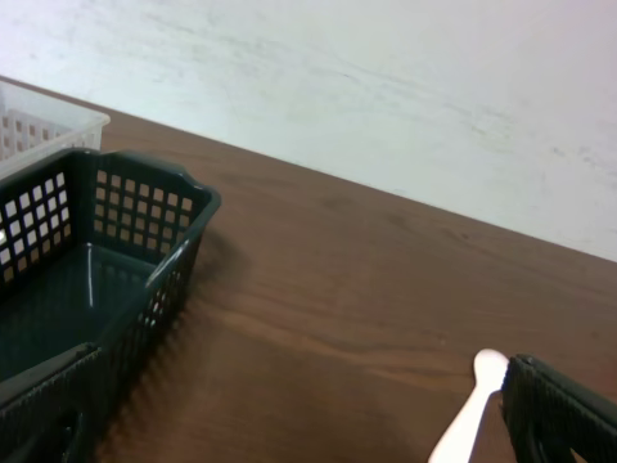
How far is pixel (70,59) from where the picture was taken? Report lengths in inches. 22
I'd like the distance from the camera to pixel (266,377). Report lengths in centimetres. 30
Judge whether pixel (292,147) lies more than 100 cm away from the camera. No
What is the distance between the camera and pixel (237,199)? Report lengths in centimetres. 49
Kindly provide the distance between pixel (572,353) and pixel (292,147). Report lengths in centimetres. 41
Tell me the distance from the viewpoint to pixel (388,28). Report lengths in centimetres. 50
